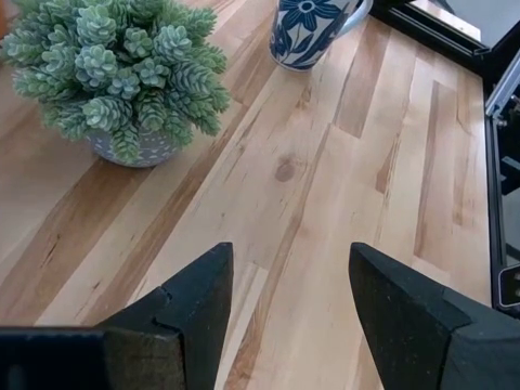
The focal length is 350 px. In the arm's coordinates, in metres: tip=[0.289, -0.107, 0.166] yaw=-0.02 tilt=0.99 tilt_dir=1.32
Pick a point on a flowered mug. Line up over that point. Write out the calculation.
Flowered mug: pixel (311, 21)
Going straight down, the gripper lands at: (199, 358)
Error right in the image ~ 0.073 m
Error up in the image ~ 0.336 m
Image right, in the arm's axes = (cos(yaw), sin(yaw)) = (cos(-0.02), sin(-0.02)) = (1.000, -0.020)
Image up, in the arm's axes = (-sin(yaw), cos(yaw)) = (0.020, 1.000)
Move = error right * image right + error up * image up = 0.073 * (1.000, -0.020) + 0.336 * (0.020, 1.000) = (0.080, 0.335) m
Target = tip + move = (0.289, -0.107) + (0.080, 0.335) = (0.369, 0.228) m
Distance to move = sqrt(0.080**2 + 0.335**2) = 0.344 m
Lined up before moving (within 0.02 m)? 0.344 >= 0.02, so no
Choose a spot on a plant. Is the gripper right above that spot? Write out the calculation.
Plant: pixel (106, 91)
Going straight down, the gripper lands at: (199, 358)
Error right in the image ~ -0.090 m
Error up in the image ~ 0.131 m
Image right, in the arm's axes = (cos(yaw), sin(yaw)) = (cos(-0.02), sin(-0.02)) = (1.000, -0.020)
Image up, in the arm's axes = (-sin(yaw), cos(yaw)) = (0.020, 1.000)
Move = error right * image right + error up * image up = -0.090 * (1.000, -0.020) + 0.131 * (0.020, 1.000) = (-0.087, 0.133) m
Target = tip + move = (0.289, -0.107) + (-0.087, 0.133) = (0.202, 0.026) m
Distance to move = sqrt((-0.087)**2 + 0.133**2) = 0.159 m
Lined up (within 0.02 m)? 0.159 >= 0.02, so no
